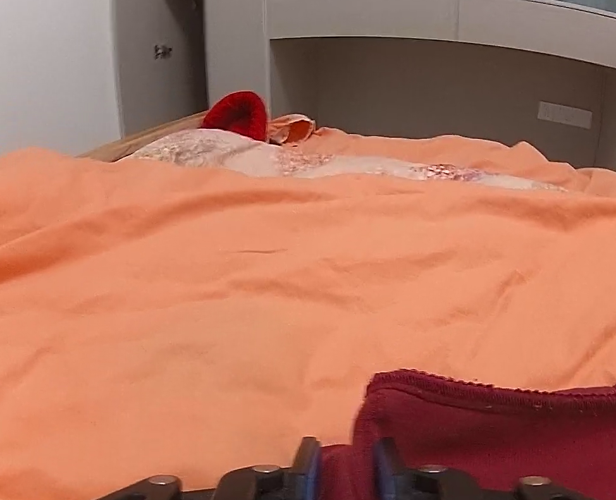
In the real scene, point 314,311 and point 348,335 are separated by 36 mm, point to point.
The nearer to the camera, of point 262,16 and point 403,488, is point 403,488.
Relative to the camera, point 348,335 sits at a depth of 284 mm.
